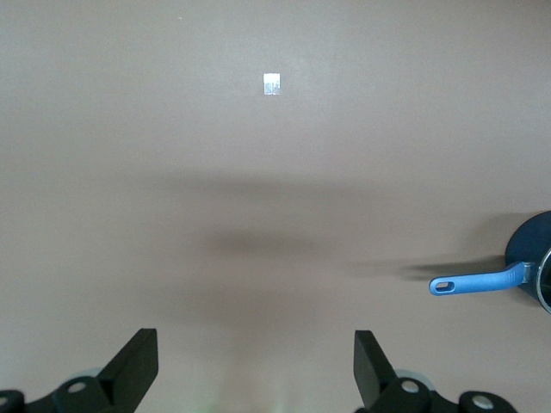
Depth-wise, of the spot at pixel (259, 399) and the spot at pixel (478, 219), the nearer is the spot at pixel (478, 219).
Of the two, the spot at pixel (455, 99) and the spot at pixel (65, 308), the one nearest the camera is the spot at pixel (455, 99).
In this photo, of the spot at pixel (15, 292) and the spot at pixel (472, 288), the more distant one is the spot at pixel (15, 292).
